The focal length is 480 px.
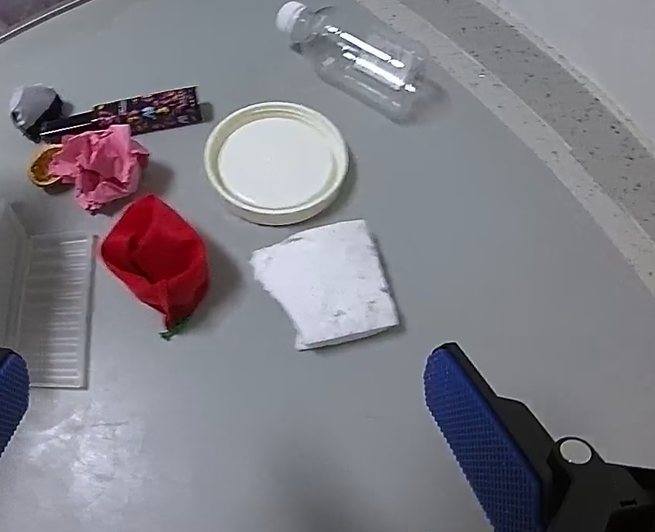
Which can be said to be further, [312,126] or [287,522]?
[312,126]

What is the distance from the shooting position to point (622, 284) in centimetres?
31.7

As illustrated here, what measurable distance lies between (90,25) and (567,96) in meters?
0.448

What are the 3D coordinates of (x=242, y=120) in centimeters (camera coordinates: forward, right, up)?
(32.9, -6.0, 10.5)

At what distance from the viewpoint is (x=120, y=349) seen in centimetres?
26.1

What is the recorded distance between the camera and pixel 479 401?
0.096 metres

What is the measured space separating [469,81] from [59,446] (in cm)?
41.9

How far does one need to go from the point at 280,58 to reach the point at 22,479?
374mm

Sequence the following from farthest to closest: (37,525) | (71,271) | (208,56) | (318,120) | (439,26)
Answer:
(439,26), (208,56), (318,120), (71,271), (37,525)

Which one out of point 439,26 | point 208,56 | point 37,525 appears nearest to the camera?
point 37,525

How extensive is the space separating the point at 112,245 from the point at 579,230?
0.327 meters

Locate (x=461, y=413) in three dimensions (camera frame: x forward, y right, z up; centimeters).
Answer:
(10.4, 3.2, -3.4)

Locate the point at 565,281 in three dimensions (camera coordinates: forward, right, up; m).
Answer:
(0.313, 0.173, -0.014)

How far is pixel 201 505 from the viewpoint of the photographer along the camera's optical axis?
0.230 meters

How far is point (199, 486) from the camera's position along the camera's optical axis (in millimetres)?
234

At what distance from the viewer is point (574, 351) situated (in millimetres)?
291

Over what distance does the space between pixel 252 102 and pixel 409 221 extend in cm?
15.3

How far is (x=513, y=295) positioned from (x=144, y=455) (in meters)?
0.248

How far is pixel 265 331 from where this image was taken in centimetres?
27.8

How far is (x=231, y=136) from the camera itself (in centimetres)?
32.4

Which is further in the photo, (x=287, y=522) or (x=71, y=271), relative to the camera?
(x=71, y=271)

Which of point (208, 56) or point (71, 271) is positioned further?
point (208, 56)

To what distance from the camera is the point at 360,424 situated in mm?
260
